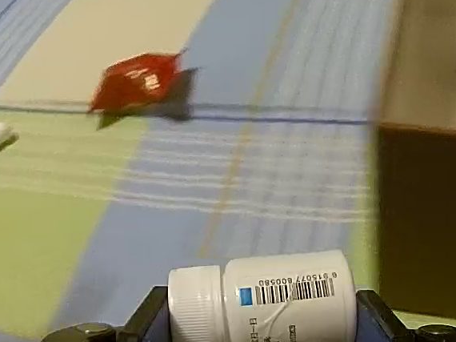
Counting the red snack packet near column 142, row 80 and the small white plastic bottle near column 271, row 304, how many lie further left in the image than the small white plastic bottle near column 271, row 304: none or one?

one

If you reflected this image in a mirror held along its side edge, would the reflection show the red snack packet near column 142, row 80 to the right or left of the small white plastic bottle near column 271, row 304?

right

